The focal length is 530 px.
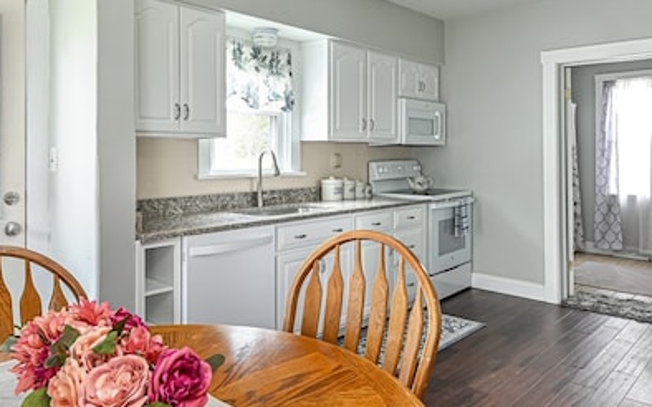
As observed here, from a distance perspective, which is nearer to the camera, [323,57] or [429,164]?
[323,57]

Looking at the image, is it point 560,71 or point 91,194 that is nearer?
point 91,194

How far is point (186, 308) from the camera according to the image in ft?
8.87

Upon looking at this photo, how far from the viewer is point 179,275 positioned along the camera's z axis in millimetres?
2676

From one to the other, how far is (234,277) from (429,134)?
2659 millimetres

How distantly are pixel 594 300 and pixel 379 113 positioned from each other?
242 cm

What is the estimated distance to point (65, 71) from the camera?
95.1 inches

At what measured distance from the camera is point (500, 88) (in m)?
4.78

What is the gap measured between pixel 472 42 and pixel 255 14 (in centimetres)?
246

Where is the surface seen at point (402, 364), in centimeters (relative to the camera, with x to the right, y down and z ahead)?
(19, 39, 133)

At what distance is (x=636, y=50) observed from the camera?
4.09 metres

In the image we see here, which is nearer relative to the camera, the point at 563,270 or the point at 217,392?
the point at 217,392

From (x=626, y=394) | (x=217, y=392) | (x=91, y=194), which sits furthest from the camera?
(x=626, y=394)

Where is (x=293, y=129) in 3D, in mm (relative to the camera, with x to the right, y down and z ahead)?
(-253, -568, 4074)

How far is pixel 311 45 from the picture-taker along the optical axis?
3.97 m

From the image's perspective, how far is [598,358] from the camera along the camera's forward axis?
11.2 ft

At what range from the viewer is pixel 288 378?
1.25 m

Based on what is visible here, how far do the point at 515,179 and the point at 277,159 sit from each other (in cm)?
214

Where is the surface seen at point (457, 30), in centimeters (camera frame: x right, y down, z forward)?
(123, -163, 501)

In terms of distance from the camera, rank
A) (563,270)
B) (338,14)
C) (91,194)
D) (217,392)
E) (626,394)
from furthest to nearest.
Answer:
(563,270), (338,14), (626,394), (91,194), (217,392)

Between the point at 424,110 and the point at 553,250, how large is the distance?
63.3 inches

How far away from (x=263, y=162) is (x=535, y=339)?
2.23 meters

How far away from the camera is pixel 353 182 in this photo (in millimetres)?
4440
